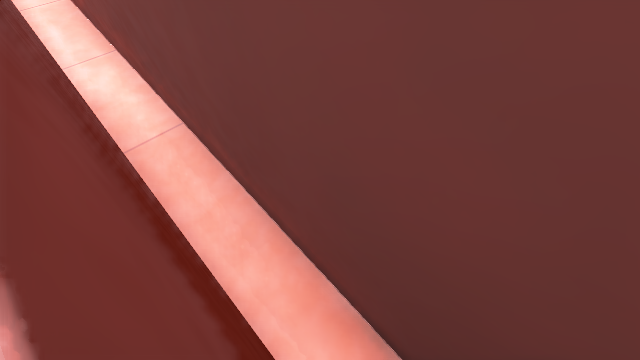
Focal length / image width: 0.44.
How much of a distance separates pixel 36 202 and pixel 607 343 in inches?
8.60

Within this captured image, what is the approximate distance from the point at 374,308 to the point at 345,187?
0.209 m

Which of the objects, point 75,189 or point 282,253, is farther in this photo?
point 282,253

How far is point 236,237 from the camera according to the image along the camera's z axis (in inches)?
19.63

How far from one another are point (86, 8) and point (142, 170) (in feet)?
1.721

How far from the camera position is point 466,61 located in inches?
4.52

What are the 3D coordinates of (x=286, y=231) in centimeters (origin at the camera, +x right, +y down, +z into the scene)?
(-5.7, 8.7, 49.5)

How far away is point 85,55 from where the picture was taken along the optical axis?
0.741 m

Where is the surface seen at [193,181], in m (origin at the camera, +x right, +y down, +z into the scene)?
(-0.241, 0.003, 0.555)

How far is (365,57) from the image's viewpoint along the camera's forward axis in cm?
15.2

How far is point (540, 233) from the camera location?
0.438ft

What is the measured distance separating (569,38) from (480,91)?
1.25 inches

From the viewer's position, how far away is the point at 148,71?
60.5 cm

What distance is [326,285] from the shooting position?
0.463 metres

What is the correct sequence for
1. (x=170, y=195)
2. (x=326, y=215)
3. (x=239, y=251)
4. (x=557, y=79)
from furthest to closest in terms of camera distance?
(x=170, y=195) > (x=239, y=251) > (x=326, y=215) > (x=557, y=79)

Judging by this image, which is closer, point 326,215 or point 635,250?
point 635,250

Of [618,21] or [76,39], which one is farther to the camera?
[76,39]

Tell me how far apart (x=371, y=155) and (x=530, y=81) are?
103 mm

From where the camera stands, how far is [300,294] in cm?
45.4

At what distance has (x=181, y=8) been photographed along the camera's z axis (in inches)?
11.58

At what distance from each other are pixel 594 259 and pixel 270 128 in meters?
0.256

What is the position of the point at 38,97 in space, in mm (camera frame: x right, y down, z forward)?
(-109, -32, 113)

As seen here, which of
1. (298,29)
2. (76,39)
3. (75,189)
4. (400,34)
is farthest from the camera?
(76,39)
